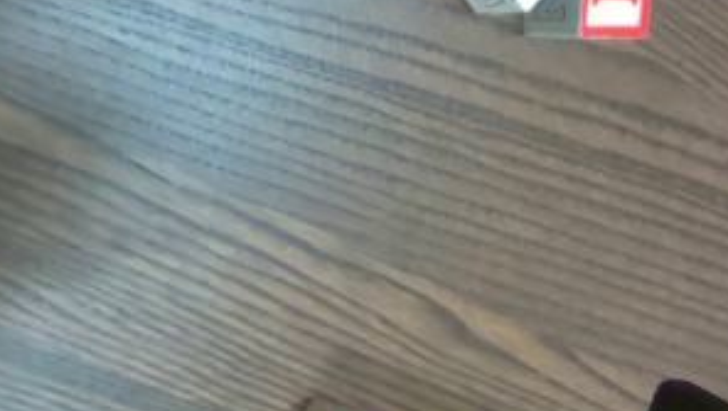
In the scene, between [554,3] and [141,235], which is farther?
[554,3]

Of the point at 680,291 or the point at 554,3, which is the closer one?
the point at 554,3

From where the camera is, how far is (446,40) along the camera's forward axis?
298 millimetres

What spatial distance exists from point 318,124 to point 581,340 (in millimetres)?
154

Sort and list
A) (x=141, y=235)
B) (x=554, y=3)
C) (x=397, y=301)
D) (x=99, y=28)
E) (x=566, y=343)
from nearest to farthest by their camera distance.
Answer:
(x=99, y=28)
(x=141, y=235)
(x=554, y=3)
(x=397, y=301)
(x=566, y=343)

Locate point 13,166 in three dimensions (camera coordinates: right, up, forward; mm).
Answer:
(-109, 12, 236)

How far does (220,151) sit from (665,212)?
198mm

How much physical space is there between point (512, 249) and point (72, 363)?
6.83 inches

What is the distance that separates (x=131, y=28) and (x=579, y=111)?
0.591 ft

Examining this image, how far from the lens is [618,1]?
29.0 cm

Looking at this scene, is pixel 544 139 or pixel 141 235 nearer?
pixel 141 235

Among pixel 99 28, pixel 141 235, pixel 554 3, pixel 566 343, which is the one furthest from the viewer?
pixel 566 343

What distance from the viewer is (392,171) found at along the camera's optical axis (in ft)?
0.983

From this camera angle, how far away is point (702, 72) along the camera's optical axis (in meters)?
0.357

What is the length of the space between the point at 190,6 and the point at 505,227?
0.152m

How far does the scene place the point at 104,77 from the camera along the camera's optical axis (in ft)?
0.799

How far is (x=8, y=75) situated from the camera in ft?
0.753

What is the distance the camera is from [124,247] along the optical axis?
0.849ft

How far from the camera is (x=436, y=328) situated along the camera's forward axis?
32.4 centimetres

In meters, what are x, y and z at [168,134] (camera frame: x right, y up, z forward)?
(-0.064, 0.023, 0.257)

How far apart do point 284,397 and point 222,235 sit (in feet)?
0.222

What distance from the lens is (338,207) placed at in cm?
29.2

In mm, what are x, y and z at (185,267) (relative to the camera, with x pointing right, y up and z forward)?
(-61, -21, 270)
